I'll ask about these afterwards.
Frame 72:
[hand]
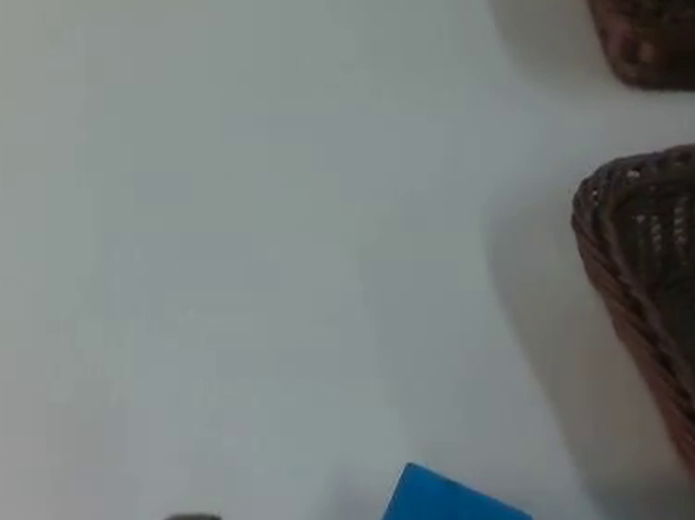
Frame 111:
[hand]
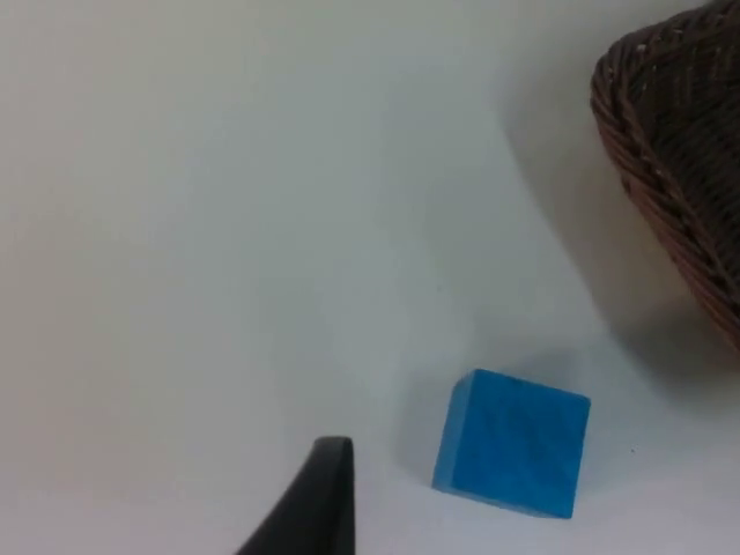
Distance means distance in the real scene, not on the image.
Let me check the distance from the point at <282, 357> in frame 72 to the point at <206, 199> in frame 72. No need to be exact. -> about 91 mm
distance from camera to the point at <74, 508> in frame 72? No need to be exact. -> about 435 mm
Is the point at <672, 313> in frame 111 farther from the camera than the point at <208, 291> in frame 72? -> no
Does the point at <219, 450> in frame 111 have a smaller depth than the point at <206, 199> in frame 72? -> yes
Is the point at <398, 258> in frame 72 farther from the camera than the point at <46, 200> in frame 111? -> yes
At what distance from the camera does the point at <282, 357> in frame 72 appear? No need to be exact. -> about 484 mm
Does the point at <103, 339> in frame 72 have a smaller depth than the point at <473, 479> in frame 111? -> no
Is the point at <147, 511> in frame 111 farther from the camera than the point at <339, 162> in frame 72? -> no
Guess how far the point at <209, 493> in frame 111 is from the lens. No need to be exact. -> about 311 mm
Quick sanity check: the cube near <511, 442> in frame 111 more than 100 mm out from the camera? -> yes
